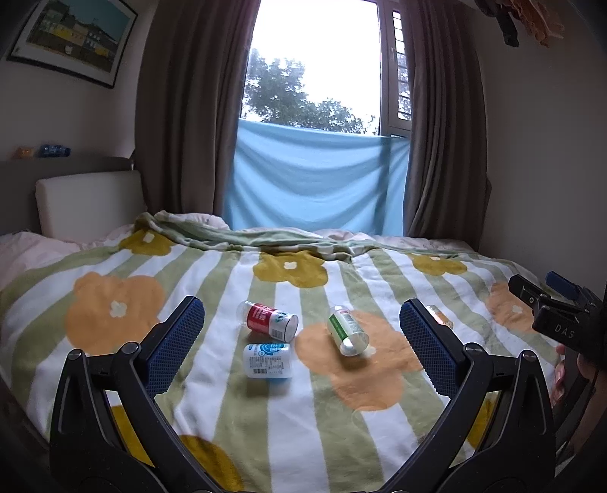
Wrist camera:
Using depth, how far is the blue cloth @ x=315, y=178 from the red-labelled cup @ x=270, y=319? Roughly 99.6 centimeters in a straight line.
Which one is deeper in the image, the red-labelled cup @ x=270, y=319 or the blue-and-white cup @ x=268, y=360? Looks like the red-labelled cup.
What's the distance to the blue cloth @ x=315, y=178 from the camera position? Close to 128.0 centimeters.
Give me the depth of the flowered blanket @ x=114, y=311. 36.5 centimeters, roughly.
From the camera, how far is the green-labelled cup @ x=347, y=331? Looks like 39.3 centimeters.
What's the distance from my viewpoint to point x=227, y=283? I'd say 59.7 centimeters.
